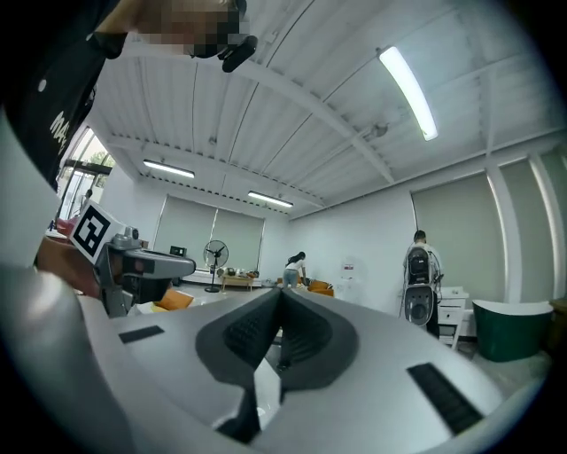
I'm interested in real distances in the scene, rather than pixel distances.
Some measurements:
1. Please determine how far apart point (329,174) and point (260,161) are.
136 cm
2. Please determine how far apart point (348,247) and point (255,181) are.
251 cm
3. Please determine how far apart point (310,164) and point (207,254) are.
347 cm
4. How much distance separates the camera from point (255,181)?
268 cm
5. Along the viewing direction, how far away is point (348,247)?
283 cm
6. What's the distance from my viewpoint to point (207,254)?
342 cm
